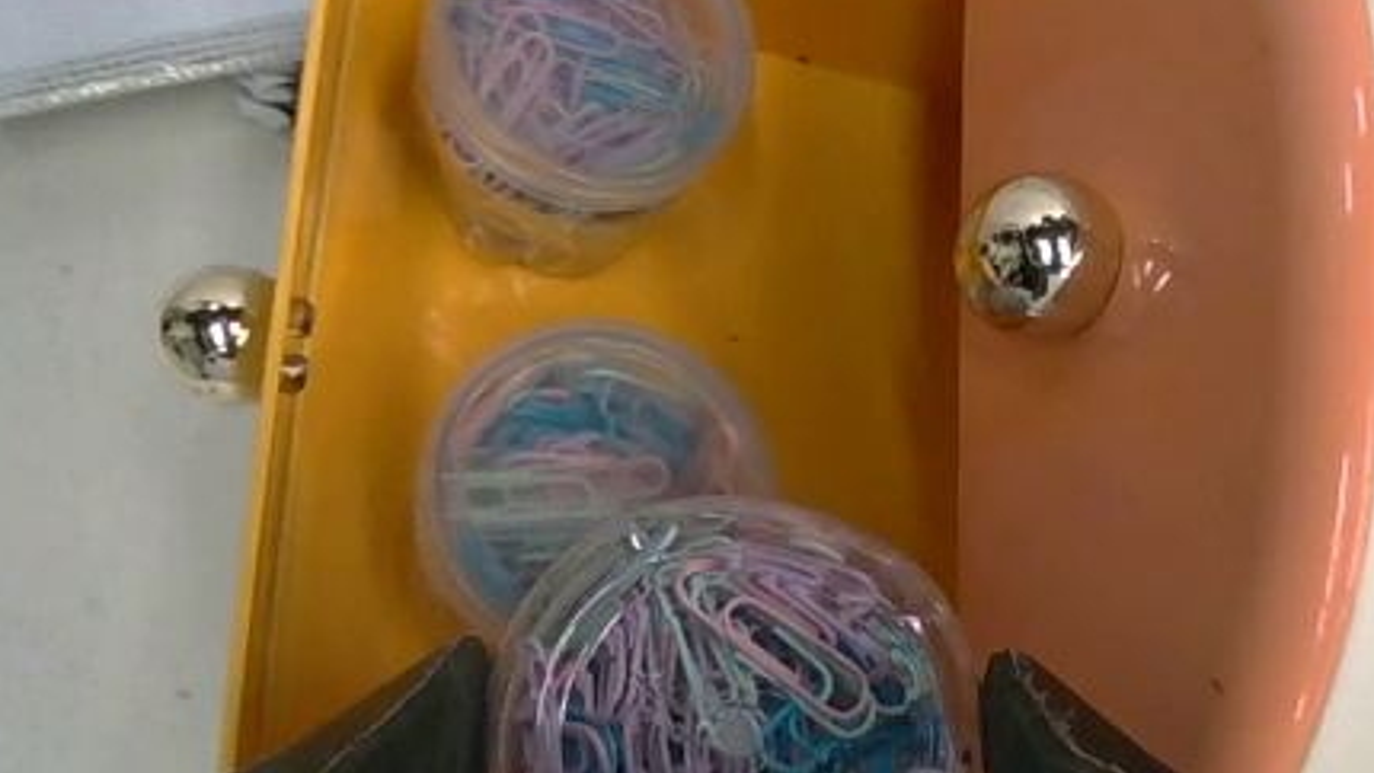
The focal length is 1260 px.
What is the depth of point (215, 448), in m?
0.326
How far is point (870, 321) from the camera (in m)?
0.288
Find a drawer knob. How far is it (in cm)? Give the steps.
Location: (1040, 247)
Edges: (957, 255), (1119, 255)
Apparent span = 1119 - 957 = 162 px
Physical span ≈ 2.2 cm
Depth = focal length × physical span / apparent span = 1260 × 2.2 / 162 = 17.1 cm
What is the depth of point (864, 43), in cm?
29.0
